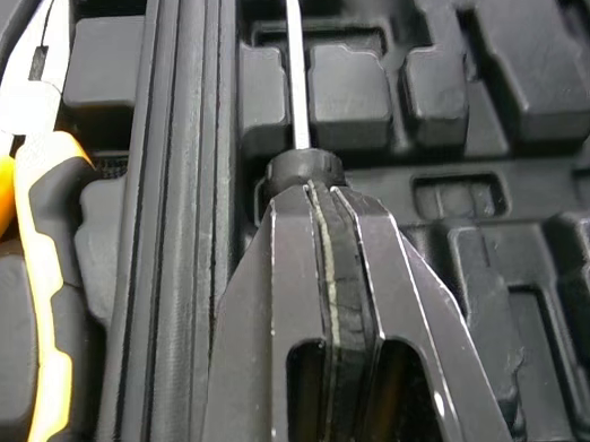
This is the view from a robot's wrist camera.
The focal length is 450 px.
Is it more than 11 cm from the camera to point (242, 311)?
Nope.
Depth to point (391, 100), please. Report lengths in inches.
Approx. 5.1 in.
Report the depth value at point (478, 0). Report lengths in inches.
Approx. 5.6 in.
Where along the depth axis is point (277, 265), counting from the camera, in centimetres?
Approx. 6.5 cm.
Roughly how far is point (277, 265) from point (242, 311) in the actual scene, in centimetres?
Approx. 0.8 cm.
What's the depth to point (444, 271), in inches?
Approx. 4.1 in.
